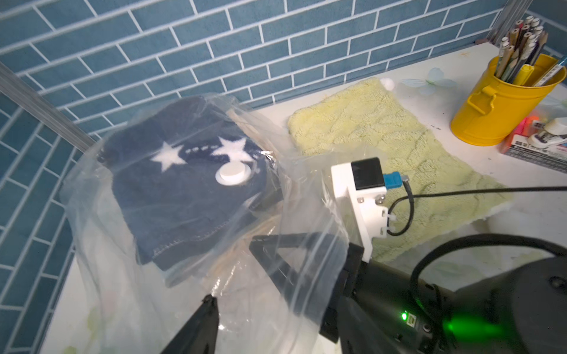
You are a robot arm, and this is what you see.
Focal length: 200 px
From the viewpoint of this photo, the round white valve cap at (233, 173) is 30.4 centimeters away.
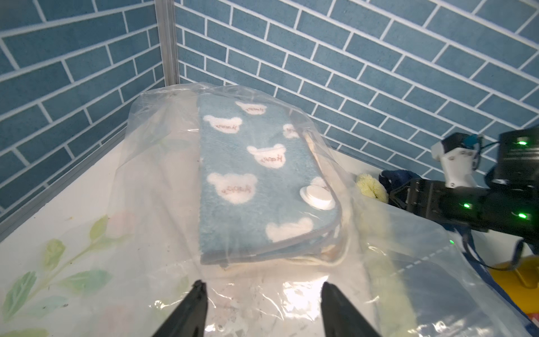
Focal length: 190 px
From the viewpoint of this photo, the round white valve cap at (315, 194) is 30.3 centimeters away.
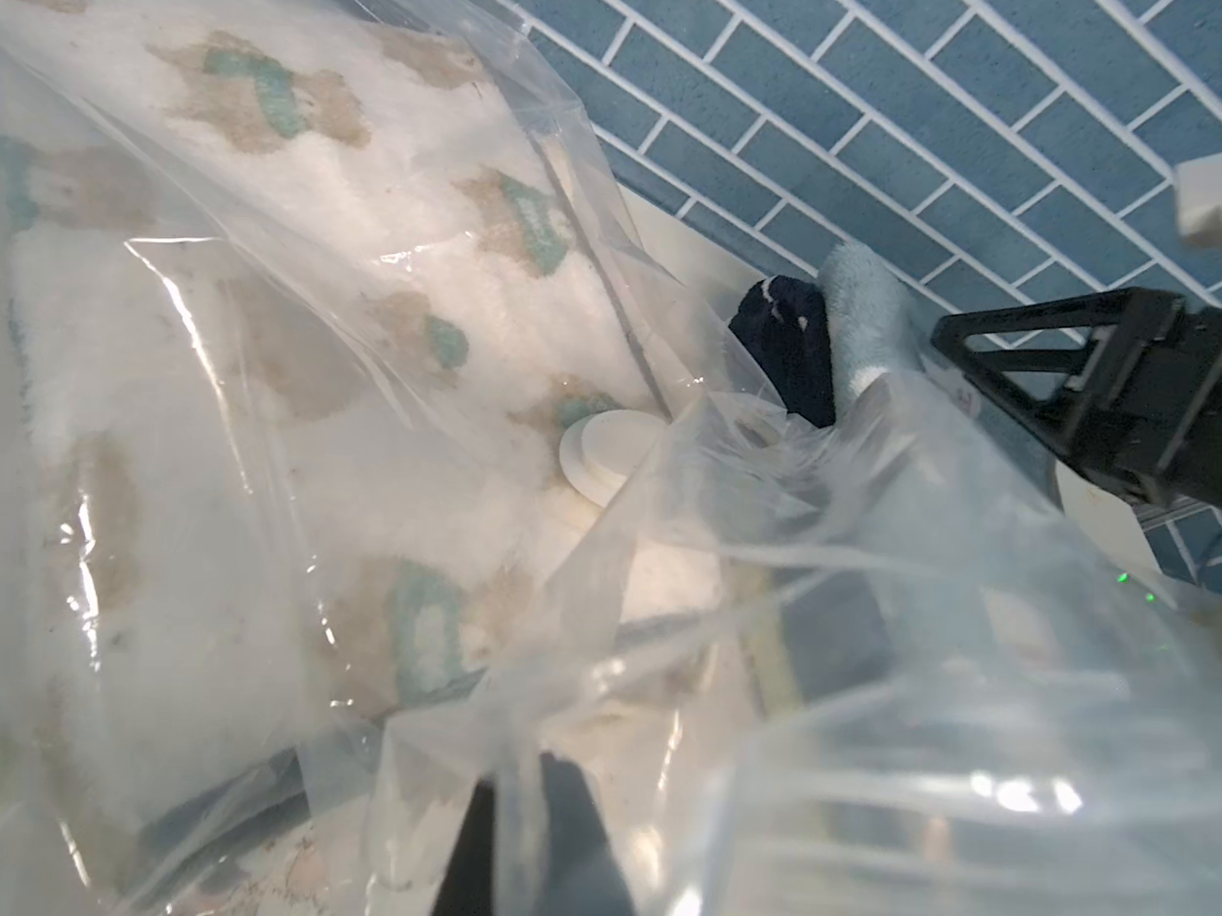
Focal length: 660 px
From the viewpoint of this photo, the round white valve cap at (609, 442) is 27.6 centimeters away.
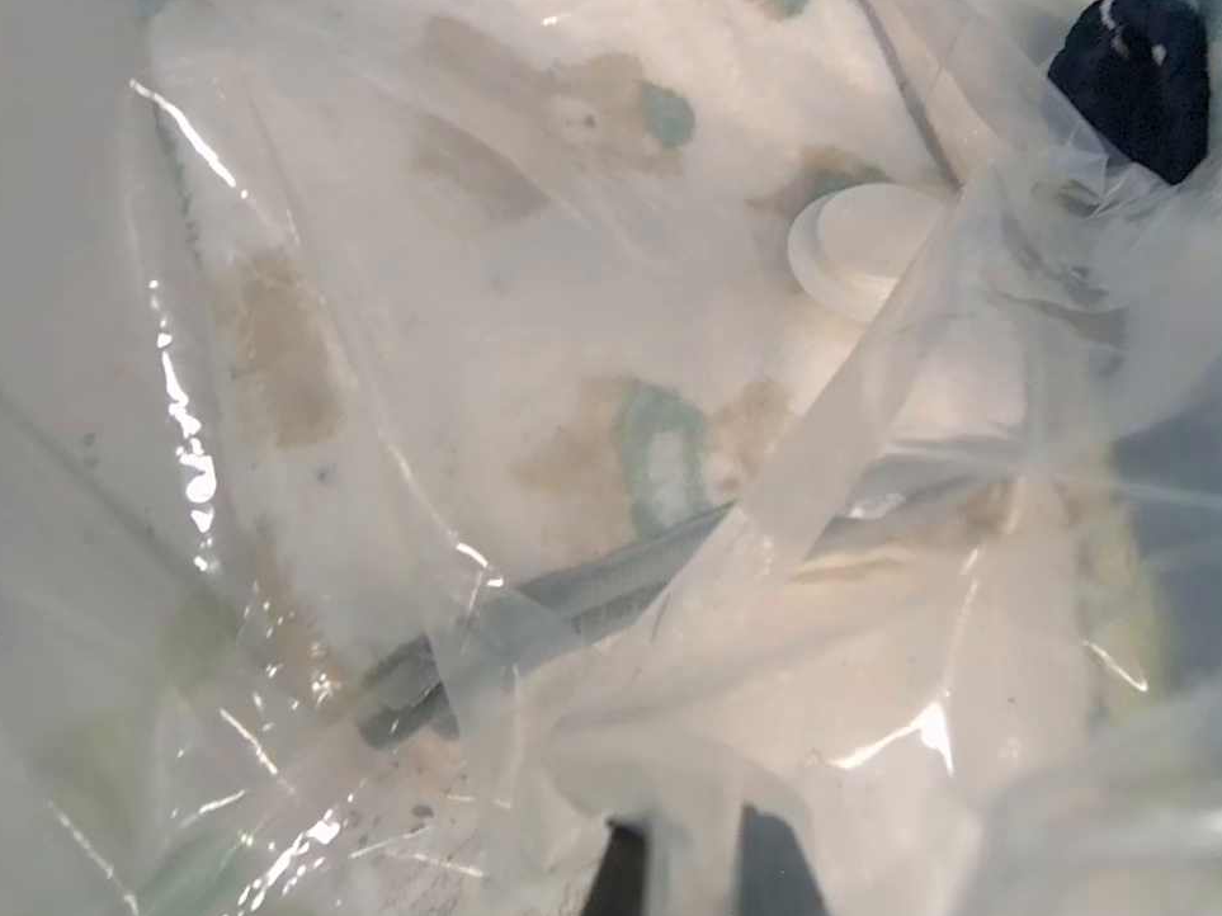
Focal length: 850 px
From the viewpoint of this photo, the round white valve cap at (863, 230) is 26.8 centimeters away.
